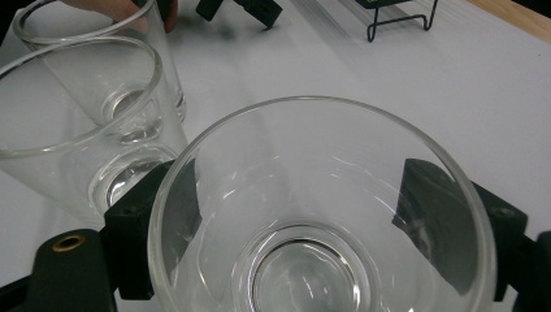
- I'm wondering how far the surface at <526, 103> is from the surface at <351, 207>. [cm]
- 18.5 centimetres.
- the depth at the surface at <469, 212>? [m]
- 0.069 metres.
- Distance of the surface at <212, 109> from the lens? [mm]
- 224 millimetres.
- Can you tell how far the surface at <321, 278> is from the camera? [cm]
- 11.7 centimetres.
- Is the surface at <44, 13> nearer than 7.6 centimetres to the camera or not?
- No.
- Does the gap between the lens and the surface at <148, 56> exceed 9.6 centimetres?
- Yes.
